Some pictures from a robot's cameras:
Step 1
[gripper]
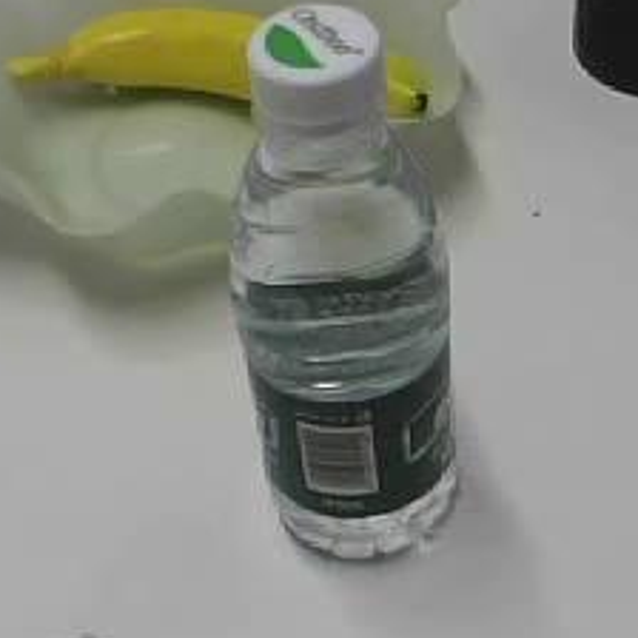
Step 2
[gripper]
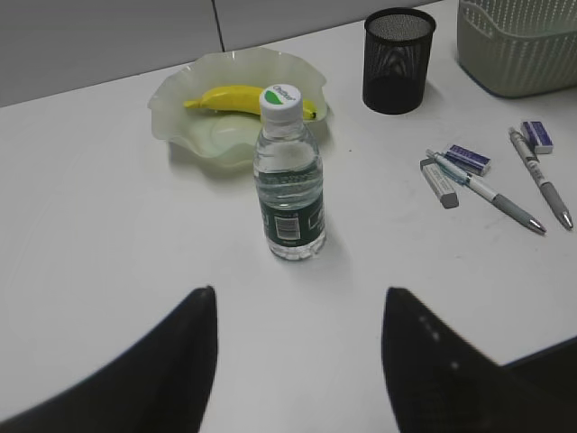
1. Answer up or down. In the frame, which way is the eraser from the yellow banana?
down
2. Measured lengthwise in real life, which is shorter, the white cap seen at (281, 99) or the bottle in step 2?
white cap
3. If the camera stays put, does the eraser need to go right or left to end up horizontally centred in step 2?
left
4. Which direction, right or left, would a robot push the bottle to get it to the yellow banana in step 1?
left
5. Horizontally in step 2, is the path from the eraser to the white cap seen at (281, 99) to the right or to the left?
left
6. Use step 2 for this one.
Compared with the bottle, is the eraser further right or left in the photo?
right
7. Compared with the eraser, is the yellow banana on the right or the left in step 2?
left
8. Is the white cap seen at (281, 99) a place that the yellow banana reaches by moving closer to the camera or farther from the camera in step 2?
closer
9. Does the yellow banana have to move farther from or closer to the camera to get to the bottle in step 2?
closer
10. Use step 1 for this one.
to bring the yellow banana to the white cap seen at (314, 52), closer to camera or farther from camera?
closer
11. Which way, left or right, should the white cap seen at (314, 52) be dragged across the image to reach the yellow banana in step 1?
left
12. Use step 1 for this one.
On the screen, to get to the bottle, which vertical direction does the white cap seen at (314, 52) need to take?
down
